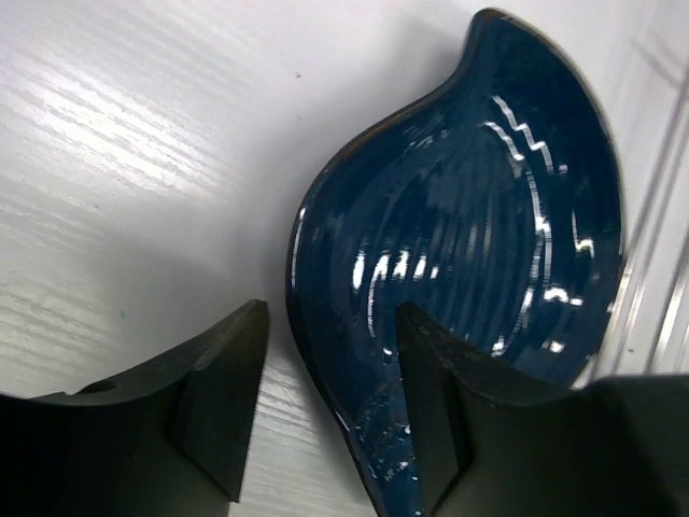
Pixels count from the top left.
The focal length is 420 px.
Tell me if the point at [533, 466] is beyond 24 millimeters from the camera.
yes
How far does the point at [533, 466] sit from the point at [661, 319]? Tell me briefly.
Just about 284 millimeters.
In terms of distance to the camera, which is greater: the point at [656, 126] or the point at [489, 103]? Tell me briefly.
The point at [656, 126] lies farther out.
